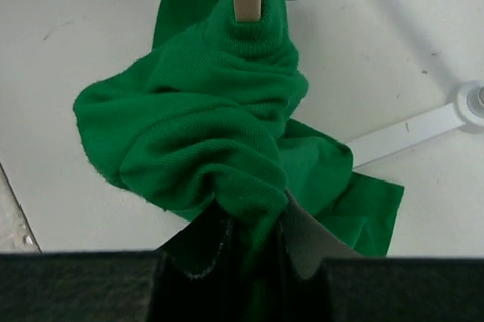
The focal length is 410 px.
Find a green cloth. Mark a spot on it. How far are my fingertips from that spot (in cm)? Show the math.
Where the fingertips would meet: pixel (256, 169), depth: about 14.9 cm
Green cloth: pixel (189, 129), depth: about 10.0 cm
Forward = object depth - fingertip depth = 10.0 - 14.9 = -4.9 cm
Right of the fingertips: about -1.6 cm
Down from the fingertips: about -1.6 cm
Distance = sqrt(forward^2 + right^2 + down^2) = sqrt((-4.9)^2 + (-1.6)^2 + (-1.6)^2) = 5.4 cm
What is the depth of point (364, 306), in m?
0.03
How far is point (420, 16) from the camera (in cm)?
51.0
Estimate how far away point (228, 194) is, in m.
0.10
